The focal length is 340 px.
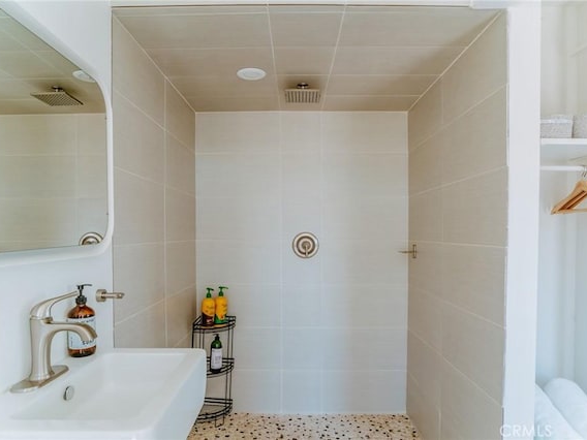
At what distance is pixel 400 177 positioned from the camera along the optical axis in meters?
2.23

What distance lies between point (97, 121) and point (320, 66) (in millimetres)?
1013

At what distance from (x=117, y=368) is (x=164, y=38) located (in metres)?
1.24

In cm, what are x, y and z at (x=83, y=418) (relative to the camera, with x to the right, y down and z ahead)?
(-56, 53, 90)

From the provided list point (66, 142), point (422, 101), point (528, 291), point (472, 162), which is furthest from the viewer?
point (422, 101)

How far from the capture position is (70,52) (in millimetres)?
984

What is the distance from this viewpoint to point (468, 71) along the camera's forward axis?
1440mm

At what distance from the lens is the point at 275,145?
223 centimetres

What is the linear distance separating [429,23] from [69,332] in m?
1.59

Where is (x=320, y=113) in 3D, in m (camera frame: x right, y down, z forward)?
(0.18, -0.70, 2.23)

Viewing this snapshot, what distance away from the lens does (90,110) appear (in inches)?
41.9

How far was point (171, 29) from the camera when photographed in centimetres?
130

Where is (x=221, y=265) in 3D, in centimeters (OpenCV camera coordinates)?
(-47, 30, 222)

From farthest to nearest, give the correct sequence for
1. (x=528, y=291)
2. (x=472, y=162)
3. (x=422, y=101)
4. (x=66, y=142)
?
1. (x=422, y=101)
2. (x=472, y=162)
3. (x=528, y=291)
4. (x=66, y=142)

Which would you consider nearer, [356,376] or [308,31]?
[308,31]

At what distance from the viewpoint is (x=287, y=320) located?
222cm

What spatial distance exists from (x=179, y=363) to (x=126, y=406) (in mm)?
180

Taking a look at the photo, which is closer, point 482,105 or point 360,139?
point 482,105

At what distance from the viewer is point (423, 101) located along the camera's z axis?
1979 millimetres

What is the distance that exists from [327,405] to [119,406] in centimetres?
157

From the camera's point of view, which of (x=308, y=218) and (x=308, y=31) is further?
(x=308, y=218)

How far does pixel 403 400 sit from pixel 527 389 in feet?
3.91

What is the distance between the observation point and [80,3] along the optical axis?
1.03 metres
